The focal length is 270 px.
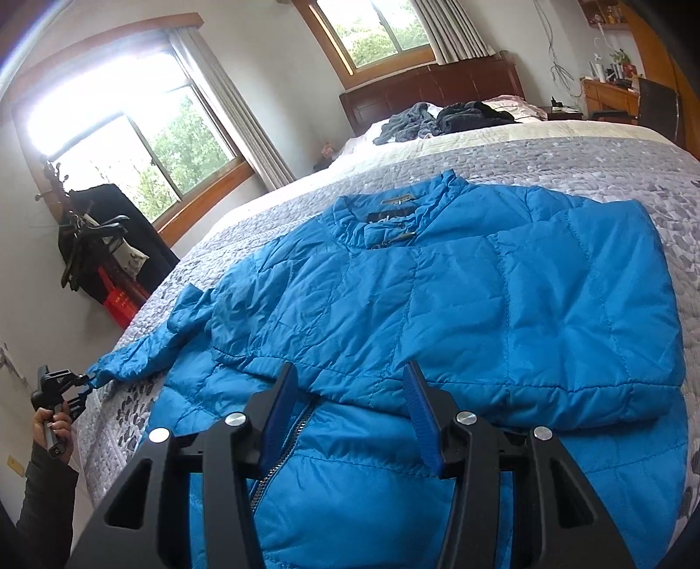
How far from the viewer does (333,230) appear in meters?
0.305

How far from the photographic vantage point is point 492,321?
13.6 cm

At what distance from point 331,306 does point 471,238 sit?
12.5cm

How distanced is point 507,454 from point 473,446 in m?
0.013

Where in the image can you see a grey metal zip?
(290, 446)

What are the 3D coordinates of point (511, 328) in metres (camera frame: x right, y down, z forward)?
(0.088, 0.016, 0.128)

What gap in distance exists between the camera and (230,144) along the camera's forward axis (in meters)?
1.930

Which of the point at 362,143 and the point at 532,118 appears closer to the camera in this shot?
the point at 532,118

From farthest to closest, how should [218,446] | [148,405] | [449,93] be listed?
[449,93]
[148,405]
[218,446]

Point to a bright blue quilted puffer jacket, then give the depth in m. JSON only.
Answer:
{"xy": [460, 298], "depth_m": 0.158}

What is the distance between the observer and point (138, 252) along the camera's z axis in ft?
3.249

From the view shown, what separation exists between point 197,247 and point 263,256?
595 mm

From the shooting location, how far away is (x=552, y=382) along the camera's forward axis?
0.310ft

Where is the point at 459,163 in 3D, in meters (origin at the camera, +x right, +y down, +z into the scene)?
(0.167, -0.212, 0.351)

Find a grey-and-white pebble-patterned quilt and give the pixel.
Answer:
(569, 162)

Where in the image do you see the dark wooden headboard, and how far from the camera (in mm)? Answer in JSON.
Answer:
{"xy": [438, 88], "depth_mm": 1907}

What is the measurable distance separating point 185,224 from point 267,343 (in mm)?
1899

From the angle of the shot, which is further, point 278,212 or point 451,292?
point 278,212

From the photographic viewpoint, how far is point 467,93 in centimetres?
180.5

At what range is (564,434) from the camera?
0.084 meters

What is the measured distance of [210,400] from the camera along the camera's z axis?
0.194 m
